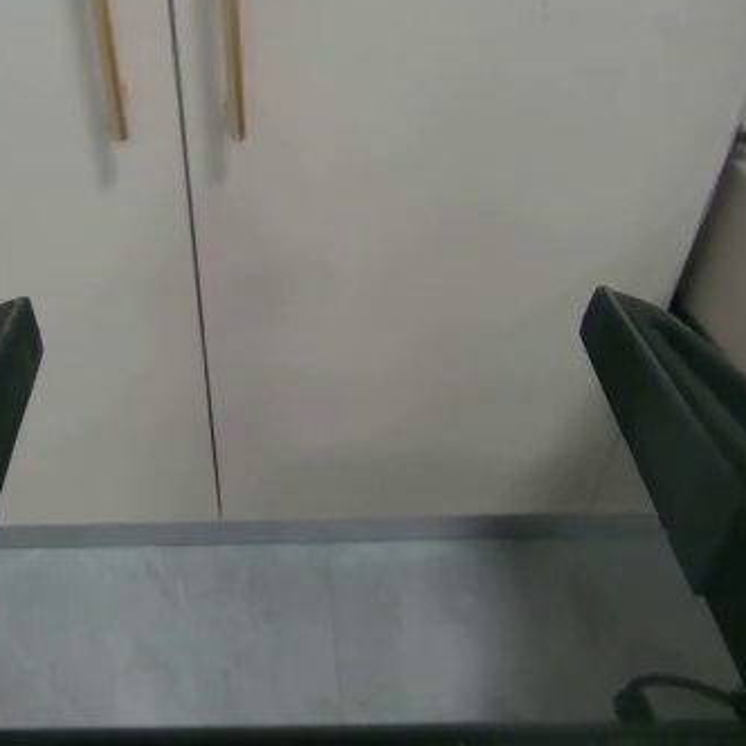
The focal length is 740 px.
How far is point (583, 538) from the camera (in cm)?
90.2
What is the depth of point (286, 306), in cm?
63.5
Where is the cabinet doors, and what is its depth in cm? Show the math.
Pixel: (398, 185)
Edge pixels: (196, 228), (695, 228)
Apparent size = 695 - 196 = 499 px
Physical size: about 40.2 cm
Depth = focal length * physical size / apparent size = 740 * 40.2 / 499 = 59.6 cm
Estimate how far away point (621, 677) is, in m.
0.778
